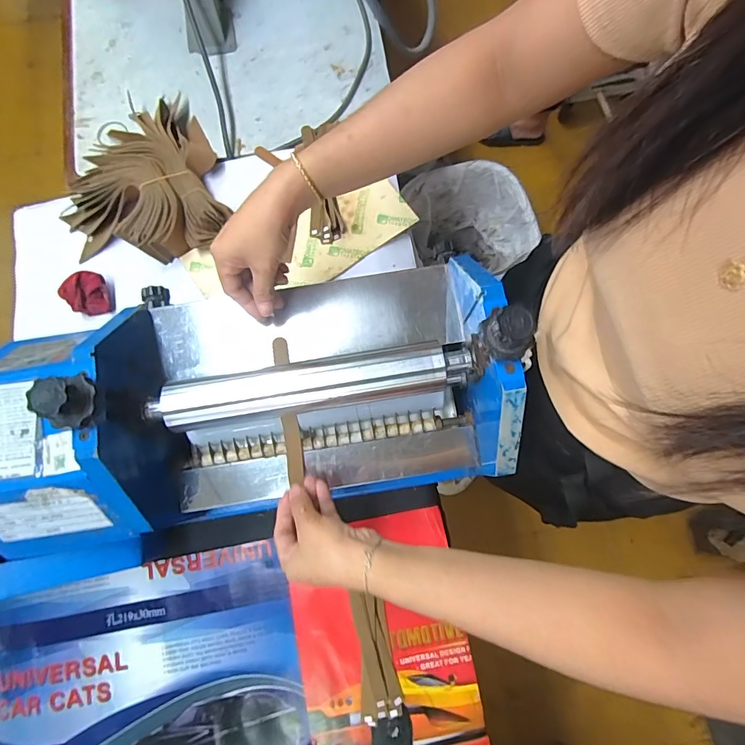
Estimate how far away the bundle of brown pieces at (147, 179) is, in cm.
62.2
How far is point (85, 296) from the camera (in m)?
0.578
